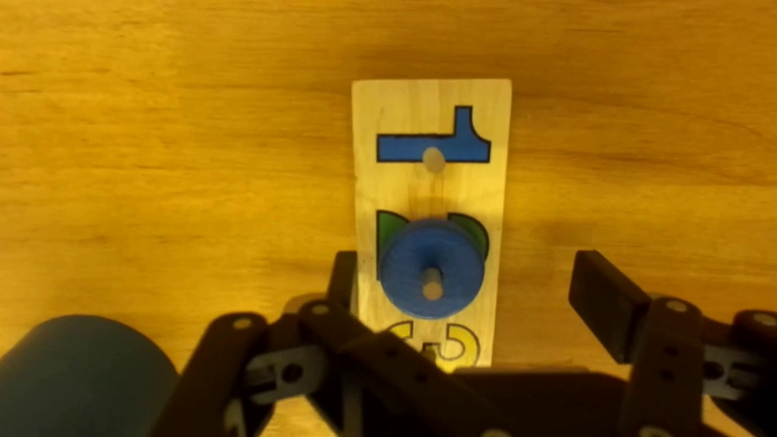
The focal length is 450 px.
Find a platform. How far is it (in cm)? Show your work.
Pixel: (389, 188)
Edges: (356, 224), (502, 224)
Span in pixels = 502 − 356 = 146 px
True span ≈ 5.6 cm
Depth = focal length × true span / span in pixels = 450 × 5.6 / 146 = 17.3 cm
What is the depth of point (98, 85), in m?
0.162
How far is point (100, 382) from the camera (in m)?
0.172
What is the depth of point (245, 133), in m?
0.166
